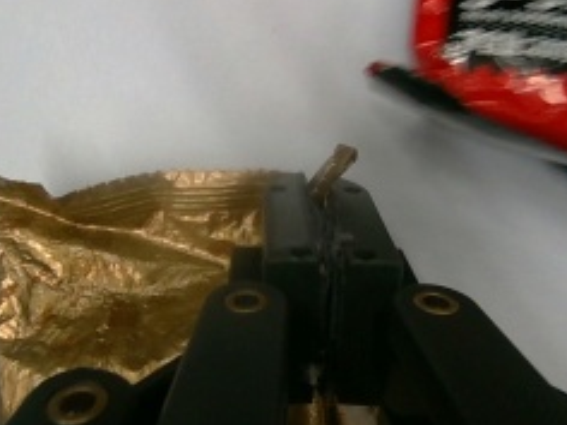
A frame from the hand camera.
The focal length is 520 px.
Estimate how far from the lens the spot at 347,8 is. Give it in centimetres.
15.1 cm, roughly.

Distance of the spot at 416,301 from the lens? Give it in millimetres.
The spot at 416,301 sits about 75 mm away.

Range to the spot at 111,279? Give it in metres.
About 0.103 m.

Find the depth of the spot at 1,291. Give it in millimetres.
I'd estimate 97 mm.

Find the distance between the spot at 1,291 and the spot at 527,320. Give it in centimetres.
Around 12.0 cm.

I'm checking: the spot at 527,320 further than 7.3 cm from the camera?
Yes.

